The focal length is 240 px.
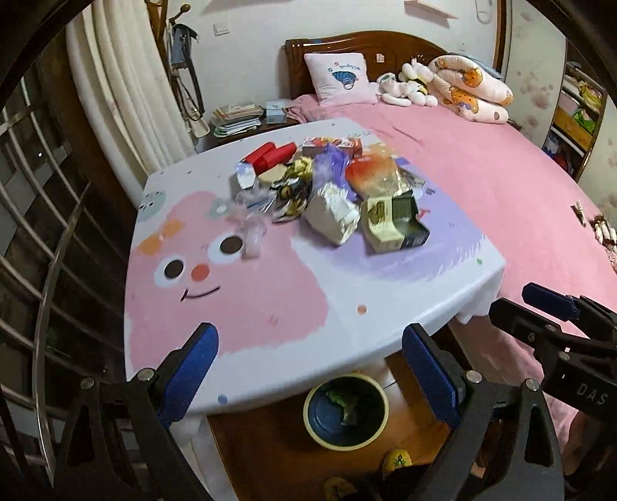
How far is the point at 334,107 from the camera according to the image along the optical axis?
1074mm

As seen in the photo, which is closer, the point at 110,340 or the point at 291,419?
the point at 110,340

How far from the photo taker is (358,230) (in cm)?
38.3

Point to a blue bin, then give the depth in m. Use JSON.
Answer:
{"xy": [345, 411], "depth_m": 0.738}

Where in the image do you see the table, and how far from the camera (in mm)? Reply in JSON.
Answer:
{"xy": [247, 308], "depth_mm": 315}

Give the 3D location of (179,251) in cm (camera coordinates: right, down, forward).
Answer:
(-23.2, -1.6, 38.6)

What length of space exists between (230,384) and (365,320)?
19.0 cm

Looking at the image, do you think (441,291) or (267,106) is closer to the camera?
(441,291)

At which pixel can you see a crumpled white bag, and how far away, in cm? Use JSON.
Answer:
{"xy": [332, 216], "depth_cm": 33.7}

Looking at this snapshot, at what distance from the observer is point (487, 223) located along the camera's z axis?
55.7cm

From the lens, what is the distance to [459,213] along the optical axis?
1.297 ft

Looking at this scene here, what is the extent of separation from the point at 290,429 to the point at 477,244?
0.85 meters

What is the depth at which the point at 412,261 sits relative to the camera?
1.115 ft

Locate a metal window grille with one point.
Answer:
(35,239)

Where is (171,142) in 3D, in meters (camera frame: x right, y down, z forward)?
(-0.518, -0.453, 0.720)

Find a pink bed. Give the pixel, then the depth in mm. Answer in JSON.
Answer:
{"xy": [501, 185], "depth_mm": 673}

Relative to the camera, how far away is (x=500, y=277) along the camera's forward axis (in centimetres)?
33.8

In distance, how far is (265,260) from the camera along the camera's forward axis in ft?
1.18

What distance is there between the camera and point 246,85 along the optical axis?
1.13 meters

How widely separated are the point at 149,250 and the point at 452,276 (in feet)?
1.79

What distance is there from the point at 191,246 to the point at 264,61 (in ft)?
4.43

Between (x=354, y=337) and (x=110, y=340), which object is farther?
(x=110, y=340)
